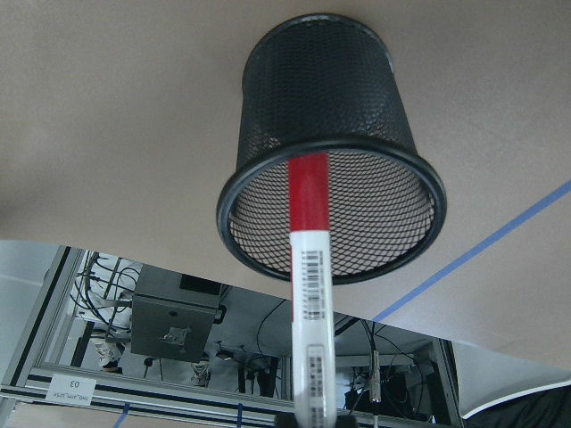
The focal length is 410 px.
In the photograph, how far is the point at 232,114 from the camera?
25.1 cm

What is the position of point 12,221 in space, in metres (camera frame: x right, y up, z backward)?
(-0.218, -0.005, -0.329)

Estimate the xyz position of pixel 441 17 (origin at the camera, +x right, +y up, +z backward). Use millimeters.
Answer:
(78, 99, -206)

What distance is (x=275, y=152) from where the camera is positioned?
0.518ft

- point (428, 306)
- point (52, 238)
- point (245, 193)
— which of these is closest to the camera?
point (245, 193)

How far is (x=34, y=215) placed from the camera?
324 mm

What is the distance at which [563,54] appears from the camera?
0.220 m

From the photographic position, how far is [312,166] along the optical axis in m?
0.151

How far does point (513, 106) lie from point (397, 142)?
0.126m

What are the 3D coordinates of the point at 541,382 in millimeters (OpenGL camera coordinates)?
(557, -363, -897)

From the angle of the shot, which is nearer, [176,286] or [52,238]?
[52,238]

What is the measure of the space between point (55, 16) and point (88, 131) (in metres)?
0.073

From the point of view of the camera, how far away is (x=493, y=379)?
3.311 feet

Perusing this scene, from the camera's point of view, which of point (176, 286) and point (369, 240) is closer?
point (369, 240)

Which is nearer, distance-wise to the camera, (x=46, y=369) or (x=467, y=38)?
(x=467, y=38)

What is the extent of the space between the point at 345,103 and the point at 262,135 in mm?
37

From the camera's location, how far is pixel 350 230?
22.2 cm

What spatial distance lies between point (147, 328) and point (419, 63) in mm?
1606

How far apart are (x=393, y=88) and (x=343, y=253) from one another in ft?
0.286

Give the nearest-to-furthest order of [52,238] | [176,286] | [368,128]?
[368,128]
[52,238]
[176,286]

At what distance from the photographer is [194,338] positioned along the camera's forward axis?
167.5cm

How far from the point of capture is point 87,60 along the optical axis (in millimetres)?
225

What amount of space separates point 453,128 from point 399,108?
0.289 feet
